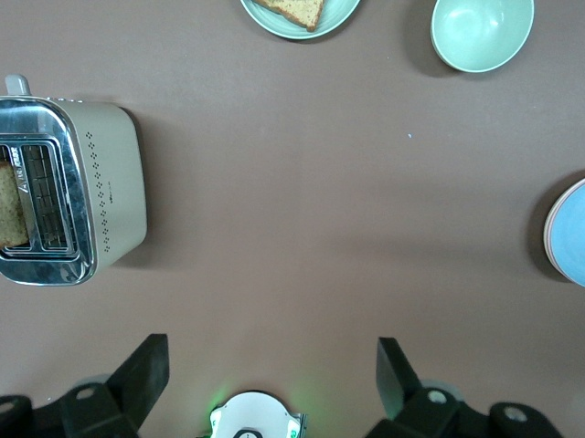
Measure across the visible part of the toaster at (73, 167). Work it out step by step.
True span ≈ 25.3 cm
Edge pixels: (73, 100), (73, 284)
Apparent span = 284 - 100 = 184 px
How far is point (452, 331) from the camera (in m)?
0.664
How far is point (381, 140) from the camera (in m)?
0.580
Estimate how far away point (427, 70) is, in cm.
54.9
